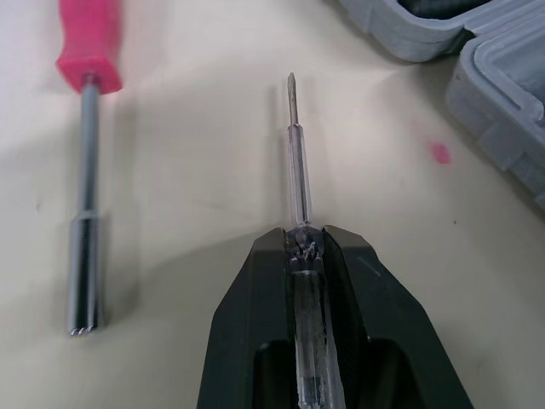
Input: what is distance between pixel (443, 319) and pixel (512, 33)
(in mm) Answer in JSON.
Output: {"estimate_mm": 97}
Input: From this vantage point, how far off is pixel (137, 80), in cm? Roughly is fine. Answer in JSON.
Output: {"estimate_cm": 12}
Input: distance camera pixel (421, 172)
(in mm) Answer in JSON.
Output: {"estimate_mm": 108}
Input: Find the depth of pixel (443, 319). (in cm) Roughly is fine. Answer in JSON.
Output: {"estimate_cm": 9}
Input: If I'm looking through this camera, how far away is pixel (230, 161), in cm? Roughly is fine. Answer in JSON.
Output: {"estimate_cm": 11}
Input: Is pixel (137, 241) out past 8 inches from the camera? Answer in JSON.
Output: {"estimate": false}
